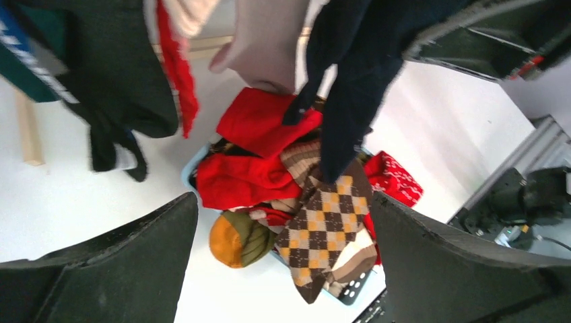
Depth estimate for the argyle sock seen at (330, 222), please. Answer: 35.1 cm
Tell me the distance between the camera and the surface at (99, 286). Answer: 7.1 cm
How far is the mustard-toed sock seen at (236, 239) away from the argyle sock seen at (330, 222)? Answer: 11.9 cm
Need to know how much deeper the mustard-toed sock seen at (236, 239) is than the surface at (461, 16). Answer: 20.6 cm
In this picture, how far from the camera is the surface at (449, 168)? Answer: 58.4 cm
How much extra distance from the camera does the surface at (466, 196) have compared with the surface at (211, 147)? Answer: 19.6 cm
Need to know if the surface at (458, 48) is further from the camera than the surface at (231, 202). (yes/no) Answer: No
